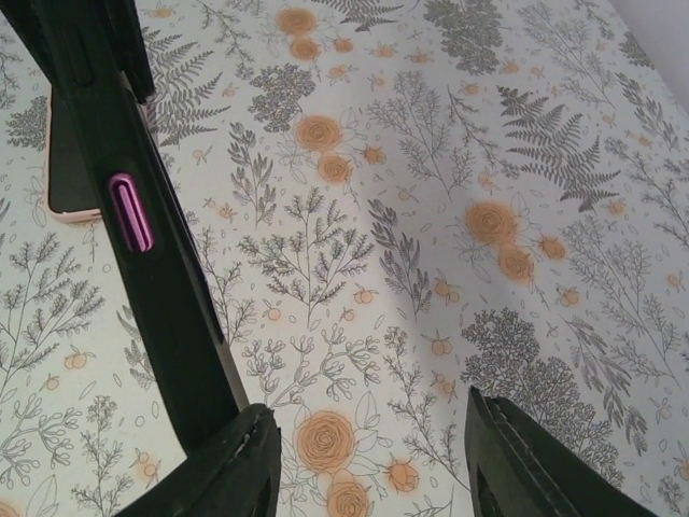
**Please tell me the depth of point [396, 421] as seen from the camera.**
31.6 cm

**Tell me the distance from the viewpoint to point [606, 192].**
41.0 cm

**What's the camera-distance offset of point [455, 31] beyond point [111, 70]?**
37.9 cm

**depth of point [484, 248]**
37.8 cm

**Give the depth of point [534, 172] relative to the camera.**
41.5 cm

